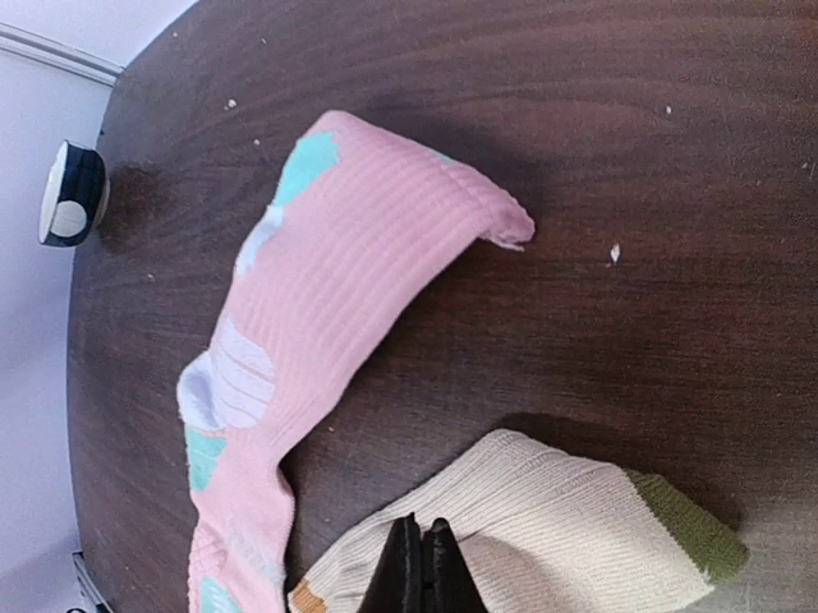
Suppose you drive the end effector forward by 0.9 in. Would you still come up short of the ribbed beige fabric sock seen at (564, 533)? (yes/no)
no
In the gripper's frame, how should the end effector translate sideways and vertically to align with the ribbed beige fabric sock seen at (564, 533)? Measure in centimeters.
4.3 cm right; 2.1 cm down
